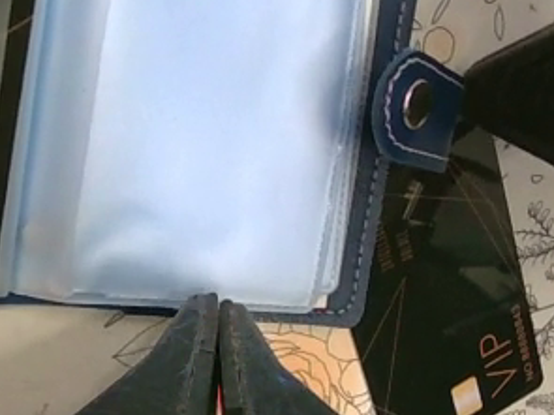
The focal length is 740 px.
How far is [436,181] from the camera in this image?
0.186 m

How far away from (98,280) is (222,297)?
0.089ft

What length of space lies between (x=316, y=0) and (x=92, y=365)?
91mm

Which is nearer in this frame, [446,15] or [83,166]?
[83,166]

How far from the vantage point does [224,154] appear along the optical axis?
0.149 metres

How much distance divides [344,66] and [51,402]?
9.6cm

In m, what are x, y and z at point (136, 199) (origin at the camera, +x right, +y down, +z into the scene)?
(-0.028, -0.001, 0.142)

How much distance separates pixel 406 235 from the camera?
187 millimetres

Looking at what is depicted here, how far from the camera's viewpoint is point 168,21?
13.9 cm

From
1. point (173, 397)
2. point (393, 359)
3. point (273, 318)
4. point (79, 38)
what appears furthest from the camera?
point (393, 359)

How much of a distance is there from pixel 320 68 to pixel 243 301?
0.169 feet

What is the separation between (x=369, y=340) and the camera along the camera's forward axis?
189 millimetres

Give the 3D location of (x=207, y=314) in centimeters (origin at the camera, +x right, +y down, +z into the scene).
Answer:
(-1.2, 1.9, 13.0)

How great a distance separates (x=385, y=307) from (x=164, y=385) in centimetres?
10.4

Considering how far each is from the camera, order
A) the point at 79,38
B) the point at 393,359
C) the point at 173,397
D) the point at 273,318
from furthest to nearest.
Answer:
the point at 393,359, the point at 273,318, the point at 79,38, the point at 173,397

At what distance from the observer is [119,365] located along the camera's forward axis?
16.1cm

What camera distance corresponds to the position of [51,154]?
13.5 centimetres

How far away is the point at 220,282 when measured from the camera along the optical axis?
0.153 m

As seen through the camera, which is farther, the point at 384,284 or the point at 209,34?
the point at 384,284

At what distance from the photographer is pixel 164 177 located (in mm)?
144

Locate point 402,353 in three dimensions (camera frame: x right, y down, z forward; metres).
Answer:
(0.033, 0.038, 0.194)

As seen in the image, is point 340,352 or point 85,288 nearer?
point 85,288

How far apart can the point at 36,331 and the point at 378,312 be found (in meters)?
0.085
